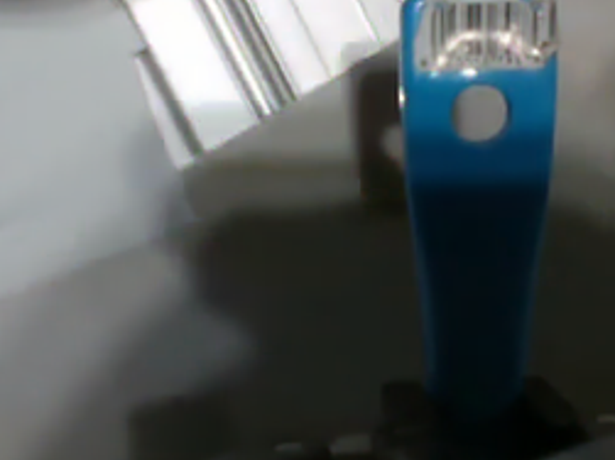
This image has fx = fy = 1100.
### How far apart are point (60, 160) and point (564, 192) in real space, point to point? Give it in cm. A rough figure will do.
Just about 12 cm.

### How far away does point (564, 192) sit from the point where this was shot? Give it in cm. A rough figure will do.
28 cm, roughly.

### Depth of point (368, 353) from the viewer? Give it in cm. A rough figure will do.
Roughly 27 cm.

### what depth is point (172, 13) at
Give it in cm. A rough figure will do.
Depth: 26 cm.

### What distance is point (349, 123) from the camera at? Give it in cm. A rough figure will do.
27 cm or so.

